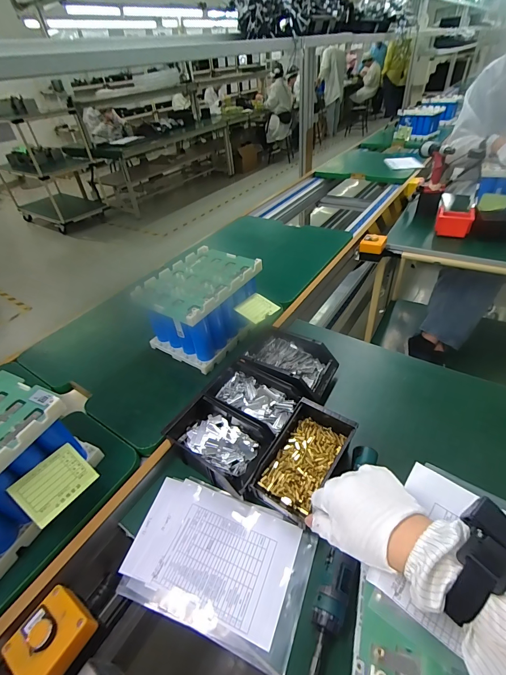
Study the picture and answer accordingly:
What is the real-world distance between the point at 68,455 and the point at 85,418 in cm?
16.5

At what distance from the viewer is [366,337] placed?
4.580 feet

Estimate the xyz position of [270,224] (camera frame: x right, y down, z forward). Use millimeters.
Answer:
(70, -458, 1289)

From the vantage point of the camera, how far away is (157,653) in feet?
3.00

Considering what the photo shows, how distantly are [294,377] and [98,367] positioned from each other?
0.56 m

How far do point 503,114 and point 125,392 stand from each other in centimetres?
180.3

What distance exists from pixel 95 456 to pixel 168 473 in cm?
12.9

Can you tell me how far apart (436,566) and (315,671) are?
0.22 metres

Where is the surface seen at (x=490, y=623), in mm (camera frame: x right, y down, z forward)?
(179, 216, 240)

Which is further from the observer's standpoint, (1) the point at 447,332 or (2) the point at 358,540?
(1) the point at 447,332

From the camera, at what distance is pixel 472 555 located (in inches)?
10.42

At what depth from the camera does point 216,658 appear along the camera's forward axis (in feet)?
3.03

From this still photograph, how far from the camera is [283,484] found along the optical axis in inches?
19.72

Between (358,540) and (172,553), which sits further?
(172,553)

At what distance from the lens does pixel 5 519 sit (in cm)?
43.9

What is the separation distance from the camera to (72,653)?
1.267 feet

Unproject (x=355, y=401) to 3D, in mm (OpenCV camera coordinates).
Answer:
(211, 133, 657)

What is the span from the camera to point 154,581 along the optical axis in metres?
0.45

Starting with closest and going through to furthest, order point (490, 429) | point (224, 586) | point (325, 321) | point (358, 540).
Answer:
point (358, 540) → point (224, 586) → point (490, 429) → point (325, 321)

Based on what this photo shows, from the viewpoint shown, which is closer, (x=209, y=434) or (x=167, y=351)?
(x=209, y=434)

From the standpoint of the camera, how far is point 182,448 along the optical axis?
0.58 meters

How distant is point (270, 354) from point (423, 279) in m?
1.91

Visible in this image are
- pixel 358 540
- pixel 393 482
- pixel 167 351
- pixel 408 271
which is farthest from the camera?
pixel 408 271
